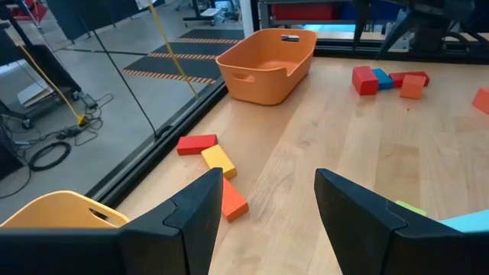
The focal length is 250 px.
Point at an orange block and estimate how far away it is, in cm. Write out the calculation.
Pixel: (413, 83)
Edge pixels: (411, 98), (415, 76)
Apparent size = sqrt((415 - 411)^2 + (98 - 76)^2) = 22 px
Real size: about 3.7 cm
Distance = focal length * real size / apparent size = 250 * 3.7 / 22 = 42.0 cm
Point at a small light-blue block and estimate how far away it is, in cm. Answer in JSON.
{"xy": [386, 82], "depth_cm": 44.6}
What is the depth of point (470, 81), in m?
0.44
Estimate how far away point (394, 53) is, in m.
0.52
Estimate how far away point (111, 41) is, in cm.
404.7
